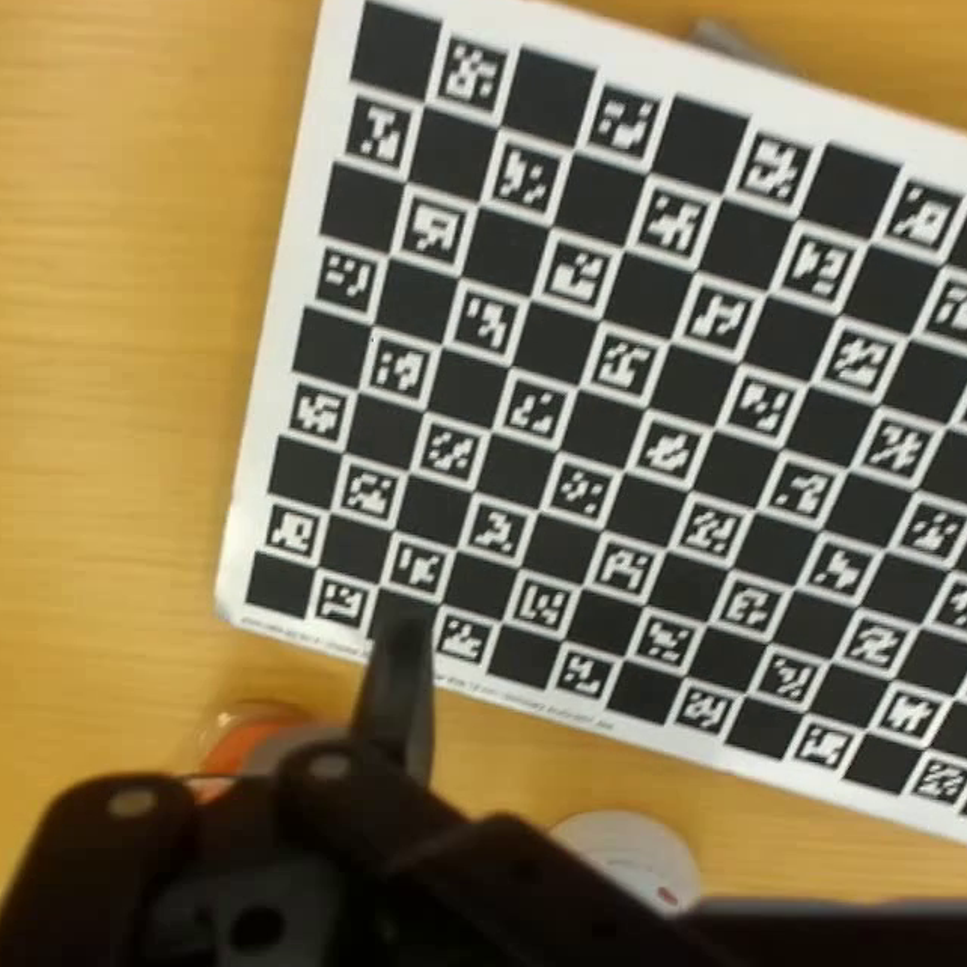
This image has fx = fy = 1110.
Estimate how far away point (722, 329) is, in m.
0.299
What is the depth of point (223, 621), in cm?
36.2
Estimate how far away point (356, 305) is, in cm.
30.7
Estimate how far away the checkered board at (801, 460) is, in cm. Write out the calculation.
True span ≈ 20.2 cm
Edges: (709, 764), (906, 117)
Apparent span = √((906 − 709)² + (764 − 117)²) = 676 px
Depth = focal length × true span ÷ apparent span = 1110 × 20.2 ÷ 676 = 33.2 cm
